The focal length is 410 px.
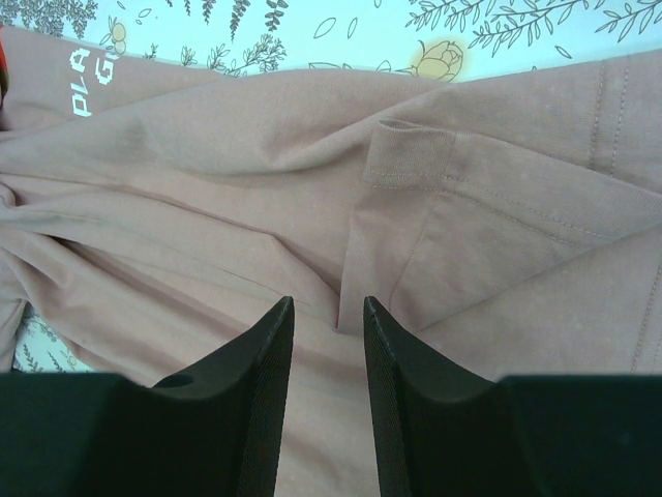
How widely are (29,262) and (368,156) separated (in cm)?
24.9

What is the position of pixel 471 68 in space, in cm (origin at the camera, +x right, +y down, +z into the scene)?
(5.7, -7.5, 16.5)

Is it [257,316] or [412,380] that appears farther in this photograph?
[257,316]

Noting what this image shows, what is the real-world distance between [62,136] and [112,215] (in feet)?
0.172

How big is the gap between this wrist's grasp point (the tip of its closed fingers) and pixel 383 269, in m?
0.043

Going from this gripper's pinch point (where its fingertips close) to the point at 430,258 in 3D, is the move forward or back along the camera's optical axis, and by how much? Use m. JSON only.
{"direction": "forward", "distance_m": 0.026}

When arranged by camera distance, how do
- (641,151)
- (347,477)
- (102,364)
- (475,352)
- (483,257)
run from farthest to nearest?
(102,364)
(347,477)
(475,352)
(483,257)
(641,151)

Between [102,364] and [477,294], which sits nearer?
[477,294]

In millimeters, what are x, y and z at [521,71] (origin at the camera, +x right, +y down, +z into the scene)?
(75, -71, 158)

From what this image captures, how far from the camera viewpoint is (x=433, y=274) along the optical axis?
0.177 m

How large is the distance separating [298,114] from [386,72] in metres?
0.041

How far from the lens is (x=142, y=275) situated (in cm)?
25.4

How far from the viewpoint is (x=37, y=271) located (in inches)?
10.98

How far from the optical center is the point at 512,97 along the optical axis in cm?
14.6

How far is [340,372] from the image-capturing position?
0.701 ft

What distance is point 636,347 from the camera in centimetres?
16.0

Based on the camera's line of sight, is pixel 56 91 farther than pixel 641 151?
Yes

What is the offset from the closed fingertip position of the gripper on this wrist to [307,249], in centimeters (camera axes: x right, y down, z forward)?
(-1.1, -2.1, 5.7)

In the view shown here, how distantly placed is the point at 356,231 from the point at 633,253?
0.359 ft

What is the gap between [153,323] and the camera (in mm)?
261

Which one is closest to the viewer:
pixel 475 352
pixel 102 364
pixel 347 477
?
pixel 475 352

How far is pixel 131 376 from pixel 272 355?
0.209m

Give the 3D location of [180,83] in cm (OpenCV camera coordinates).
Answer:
(-7.6, -8.6, 20.4)

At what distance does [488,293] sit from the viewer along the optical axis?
0.553 ft

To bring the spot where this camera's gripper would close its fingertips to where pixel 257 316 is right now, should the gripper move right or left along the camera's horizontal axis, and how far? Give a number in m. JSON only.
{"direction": "left", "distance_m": 0.041}

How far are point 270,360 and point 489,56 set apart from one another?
0.146m

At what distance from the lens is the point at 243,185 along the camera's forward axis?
212mm
